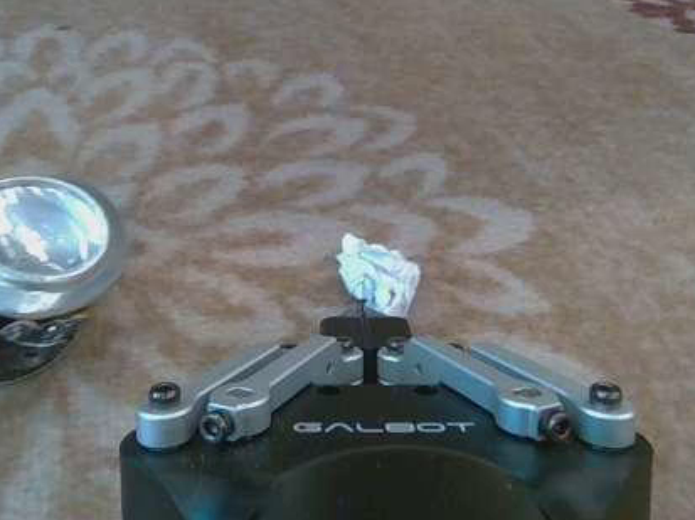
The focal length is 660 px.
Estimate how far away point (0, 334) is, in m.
0.19
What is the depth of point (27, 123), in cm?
34.0
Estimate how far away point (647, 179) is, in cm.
37.9
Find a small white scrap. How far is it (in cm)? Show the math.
Position in the image: (379, 270)
Endpoints: (337, 263), (416, 293)
Size in the image = sqrt((416 - 337)^2 + (293 - 263)^2) = 85 px
Actual size ≈ 3.5 cm
Depth = focal length * actual size / size in the image = 660 * 3.5 / 85 = 27.2 cm
